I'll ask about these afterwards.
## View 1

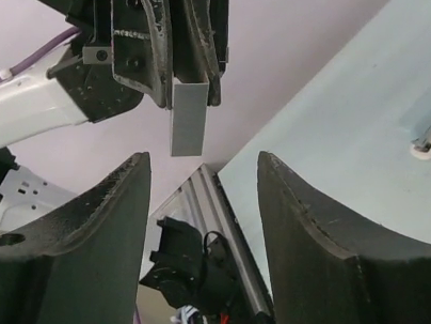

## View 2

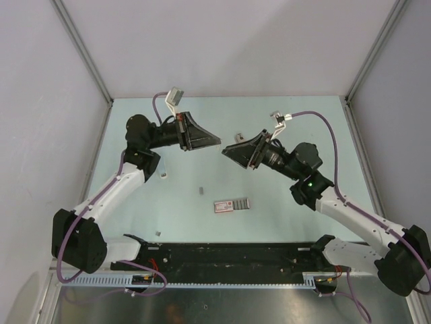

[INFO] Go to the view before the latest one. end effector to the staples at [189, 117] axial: 2.1 cm
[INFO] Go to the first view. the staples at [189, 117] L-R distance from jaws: left 0.6 cm
